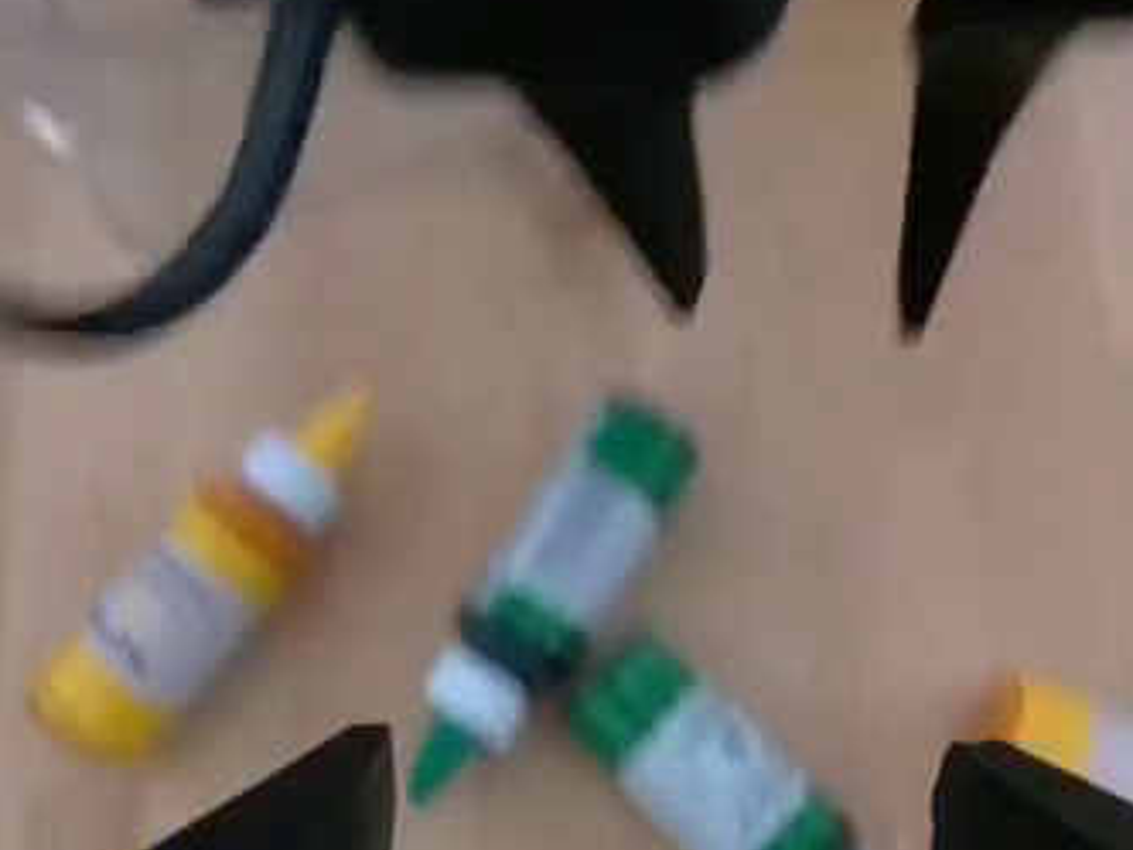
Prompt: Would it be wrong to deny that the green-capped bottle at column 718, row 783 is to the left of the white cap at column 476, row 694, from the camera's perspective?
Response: no

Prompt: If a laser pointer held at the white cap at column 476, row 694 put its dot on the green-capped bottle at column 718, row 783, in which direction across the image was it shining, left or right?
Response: right

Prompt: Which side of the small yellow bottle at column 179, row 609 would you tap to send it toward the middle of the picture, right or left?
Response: left

